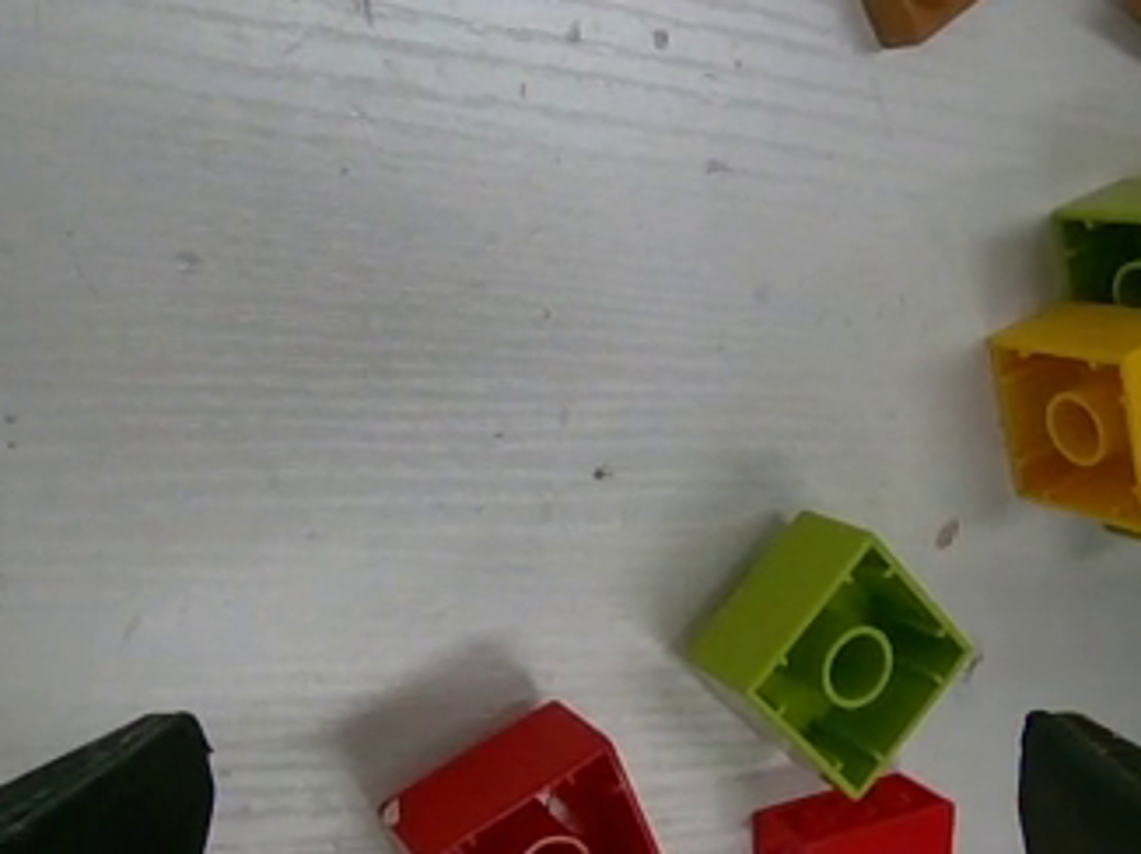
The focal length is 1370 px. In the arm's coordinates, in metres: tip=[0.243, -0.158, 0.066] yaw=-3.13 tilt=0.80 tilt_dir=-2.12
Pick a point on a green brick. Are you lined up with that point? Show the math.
Green brick: pixel (831, 642)
Spot straight below the gripper: (424, 623)
Offset right in the image: about 0.057 m
Offset up in the image: about -0.006 m
Image right, in the arm's axes = (cos(yaw), sin(yaw)) = (cos(-3.13), sin(-3.13)) = (-1.000, -0.012)
Image up, in the arm's axes = (-sin(yaw), cos(yaw)) = (0.012, -1.000)
Move = offset right * image right + offset up * image up = 0.057 * (-1.000, -0.012) + (-0.006) * (0.012, -1.000) = (-0.057, 0.005) m
Goal = tip + move = (0.243, -0.158) + (-0.057, 0.005) = (0.186, -0.153) m
Length of the move = sqrt((-0.057)^2 + 0.005^2) = 0.057 m
Lined up (within 0.02 m)? 0.057 >= 0.02, so no
